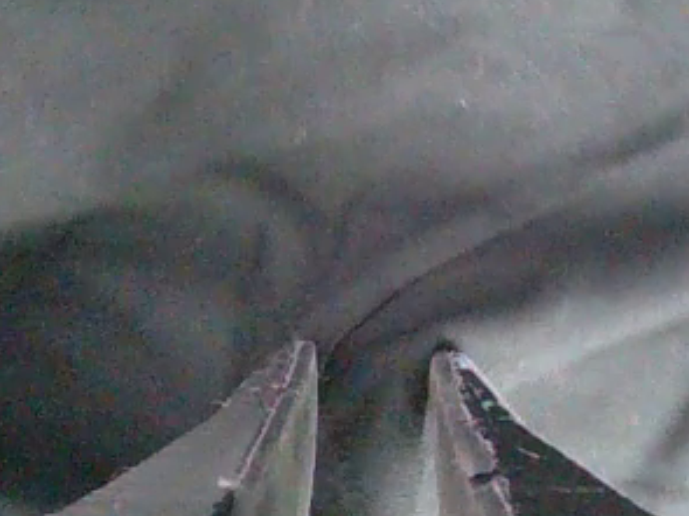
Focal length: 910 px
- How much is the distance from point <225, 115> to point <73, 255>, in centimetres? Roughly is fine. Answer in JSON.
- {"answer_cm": 4}
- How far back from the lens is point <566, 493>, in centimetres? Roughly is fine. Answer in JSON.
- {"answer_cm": 8}
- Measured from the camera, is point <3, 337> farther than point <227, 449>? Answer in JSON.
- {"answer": true}
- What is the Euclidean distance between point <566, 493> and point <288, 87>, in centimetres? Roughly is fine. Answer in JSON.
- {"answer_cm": 9}
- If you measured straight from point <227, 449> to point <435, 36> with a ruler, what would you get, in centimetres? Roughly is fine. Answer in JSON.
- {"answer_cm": 8}
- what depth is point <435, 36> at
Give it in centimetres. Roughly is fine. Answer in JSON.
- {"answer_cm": 14}
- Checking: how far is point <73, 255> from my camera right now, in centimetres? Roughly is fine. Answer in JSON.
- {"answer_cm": 17}
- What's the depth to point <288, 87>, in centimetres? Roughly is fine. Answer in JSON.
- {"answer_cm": 15}
